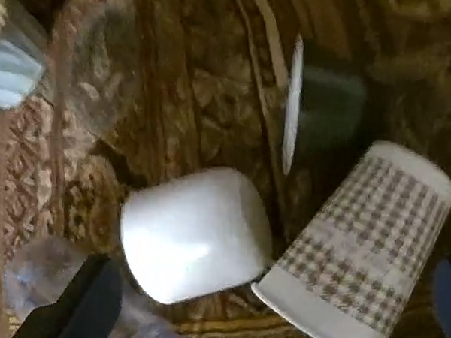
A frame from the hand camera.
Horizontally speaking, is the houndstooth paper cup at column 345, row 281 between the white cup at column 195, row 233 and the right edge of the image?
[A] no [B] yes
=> B
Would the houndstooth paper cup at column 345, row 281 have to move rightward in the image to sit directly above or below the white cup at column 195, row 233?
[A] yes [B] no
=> B
